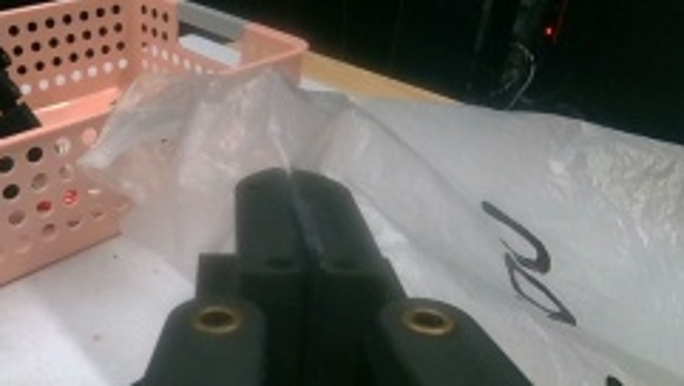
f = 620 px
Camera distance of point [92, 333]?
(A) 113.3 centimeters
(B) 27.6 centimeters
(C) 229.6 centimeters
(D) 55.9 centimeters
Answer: B
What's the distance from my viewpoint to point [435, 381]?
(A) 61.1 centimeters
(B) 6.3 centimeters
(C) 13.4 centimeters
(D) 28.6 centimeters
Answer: B
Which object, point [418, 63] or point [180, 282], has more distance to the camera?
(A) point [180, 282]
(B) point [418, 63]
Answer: B
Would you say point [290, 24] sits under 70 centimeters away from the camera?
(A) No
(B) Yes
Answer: A
